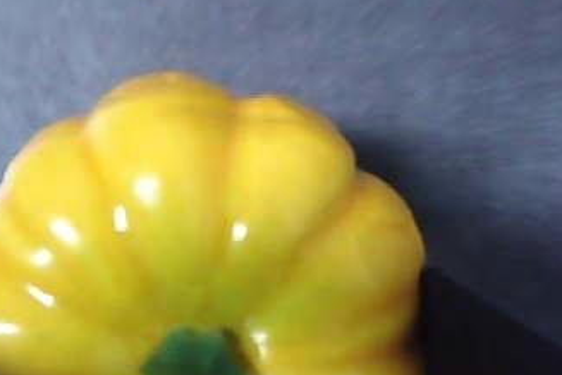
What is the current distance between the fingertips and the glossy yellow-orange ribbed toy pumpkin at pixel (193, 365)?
~17 millimetres
